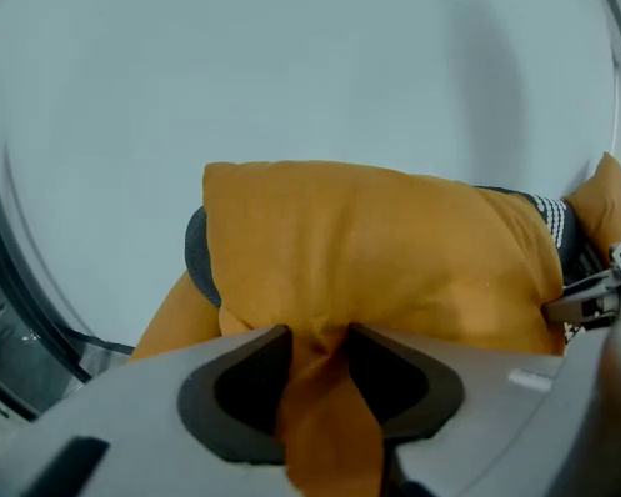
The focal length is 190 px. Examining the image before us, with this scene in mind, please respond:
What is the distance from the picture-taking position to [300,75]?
0.232 m

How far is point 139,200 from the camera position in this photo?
26.6 cm

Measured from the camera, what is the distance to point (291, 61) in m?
0.226

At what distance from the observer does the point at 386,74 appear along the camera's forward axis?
222mm

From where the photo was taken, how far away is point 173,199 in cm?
27.2

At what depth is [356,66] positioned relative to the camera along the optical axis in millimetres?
222

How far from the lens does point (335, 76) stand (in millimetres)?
230

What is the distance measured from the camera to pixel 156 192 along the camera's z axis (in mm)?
267
